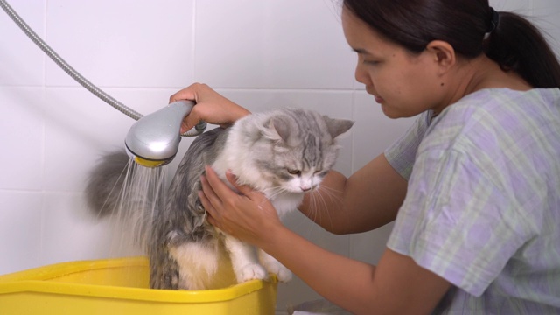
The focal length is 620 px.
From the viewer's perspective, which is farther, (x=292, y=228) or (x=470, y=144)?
(x=292, y=228)

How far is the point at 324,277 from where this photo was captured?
1.04 metres

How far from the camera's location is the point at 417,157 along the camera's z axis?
938 mm

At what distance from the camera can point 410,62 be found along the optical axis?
1025 mm

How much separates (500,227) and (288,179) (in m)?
0.48

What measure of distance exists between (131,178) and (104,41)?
415mm

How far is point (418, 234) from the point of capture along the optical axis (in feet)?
2.85

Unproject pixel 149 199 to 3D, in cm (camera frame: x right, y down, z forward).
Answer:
(-32, 10, 150)

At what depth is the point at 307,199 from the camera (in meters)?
1.45

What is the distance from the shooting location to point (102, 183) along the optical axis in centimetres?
163

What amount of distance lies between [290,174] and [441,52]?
0.39 metres

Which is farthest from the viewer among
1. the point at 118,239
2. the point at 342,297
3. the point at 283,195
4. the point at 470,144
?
the point at 118,239

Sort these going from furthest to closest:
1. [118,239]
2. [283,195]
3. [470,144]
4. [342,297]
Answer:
[118,239], [283,195], [342,297], [470,144]

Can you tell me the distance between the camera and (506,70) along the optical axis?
3.63 ft

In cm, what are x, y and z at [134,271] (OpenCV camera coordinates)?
(-35, 27, 149)

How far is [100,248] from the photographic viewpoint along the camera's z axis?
1.74m

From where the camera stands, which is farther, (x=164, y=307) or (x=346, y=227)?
(x=346, y=227)

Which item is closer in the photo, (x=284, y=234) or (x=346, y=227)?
(x=284, y=234)

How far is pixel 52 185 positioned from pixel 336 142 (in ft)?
2.89

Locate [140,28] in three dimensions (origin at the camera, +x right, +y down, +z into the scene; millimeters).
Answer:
(-383, -354, 1699)

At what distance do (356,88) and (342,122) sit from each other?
371 mm

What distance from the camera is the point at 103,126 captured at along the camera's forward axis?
174 centimetres

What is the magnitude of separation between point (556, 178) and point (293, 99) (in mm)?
848
